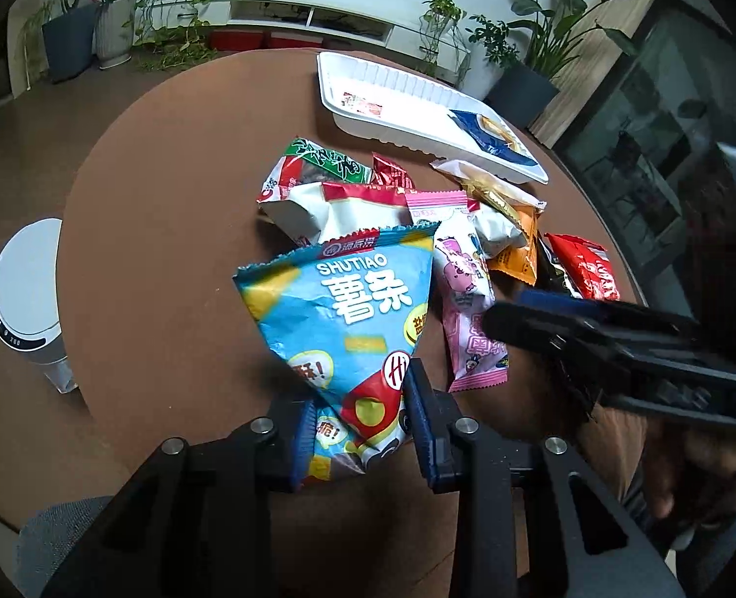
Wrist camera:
round brown worktop position in the image: (176, 281)
estimated 3D distance, the surface at (265, 431) to the surface at (494, 225): 20.0cm
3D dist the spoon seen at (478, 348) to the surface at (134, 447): spoon not found
the surface at (462, 55) vs the surface at (597, 152) nearer camera: the surface at (462, 55)
